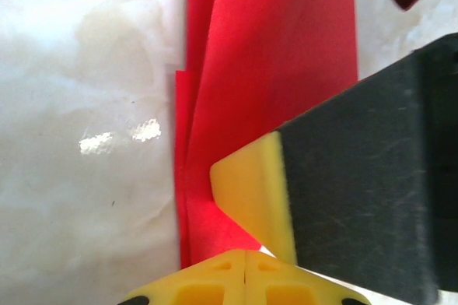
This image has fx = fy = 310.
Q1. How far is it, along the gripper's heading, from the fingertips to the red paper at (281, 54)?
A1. approx. 6.4 centimetres

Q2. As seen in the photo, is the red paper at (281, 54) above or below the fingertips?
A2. above

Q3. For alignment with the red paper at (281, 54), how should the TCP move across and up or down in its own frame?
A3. 1.4 centimetres to the right / 5.3 centimetres up

